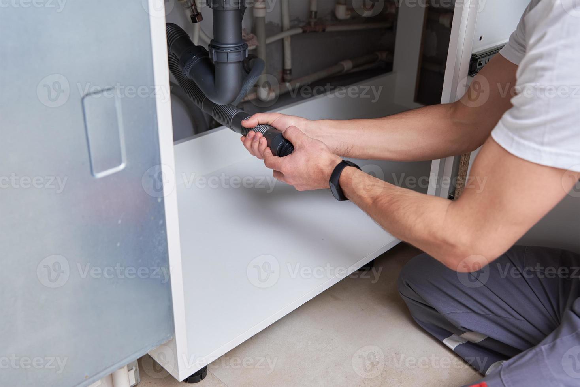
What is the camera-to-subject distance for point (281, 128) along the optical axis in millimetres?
1092

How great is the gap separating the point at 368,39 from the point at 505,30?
86cm

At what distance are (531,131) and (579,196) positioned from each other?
0.51 metres

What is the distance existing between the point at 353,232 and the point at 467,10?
571mm

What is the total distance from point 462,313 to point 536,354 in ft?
0.70

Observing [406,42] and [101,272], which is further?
[406,42]

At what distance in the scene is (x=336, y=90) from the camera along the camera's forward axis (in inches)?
68.7

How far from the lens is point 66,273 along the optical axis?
70 centimetres

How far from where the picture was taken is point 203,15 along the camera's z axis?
1.42 m

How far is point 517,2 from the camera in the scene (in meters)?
1.19

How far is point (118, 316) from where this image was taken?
2.61ft

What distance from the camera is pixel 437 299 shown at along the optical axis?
3.66 ft

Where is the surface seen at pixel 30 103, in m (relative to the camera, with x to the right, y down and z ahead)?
(-0.29, -0.10, 0.59)

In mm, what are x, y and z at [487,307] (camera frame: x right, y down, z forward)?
(398, 229, 1065)

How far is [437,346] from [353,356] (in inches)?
7.6

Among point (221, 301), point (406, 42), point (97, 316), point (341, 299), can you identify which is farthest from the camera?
point (406, 42)

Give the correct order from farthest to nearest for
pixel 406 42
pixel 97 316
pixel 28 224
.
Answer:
pixel 406 42, pixel 97 316, pixel 28 224

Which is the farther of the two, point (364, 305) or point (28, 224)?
point (364, 305)

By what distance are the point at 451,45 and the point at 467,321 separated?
572 mm

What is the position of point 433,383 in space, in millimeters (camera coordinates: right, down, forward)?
(291, 386, 1074)

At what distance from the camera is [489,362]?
109 centimetres

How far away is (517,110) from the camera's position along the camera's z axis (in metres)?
0.72

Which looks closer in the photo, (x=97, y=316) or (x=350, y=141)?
(x=97, y=316)
